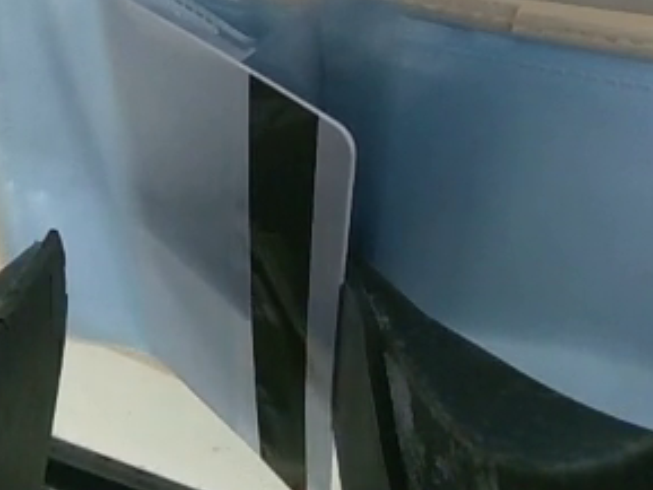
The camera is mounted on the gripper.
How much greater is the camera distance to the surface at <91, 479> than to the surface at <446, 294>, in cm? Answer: 10.6cm
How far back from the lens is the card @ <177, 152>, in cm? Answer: 13.8cm
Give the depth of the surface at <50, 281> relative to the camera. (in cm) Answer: 13.2cm
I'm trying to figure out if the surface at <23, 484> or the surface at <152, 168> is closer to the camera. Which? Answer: The surface at <23, 484>
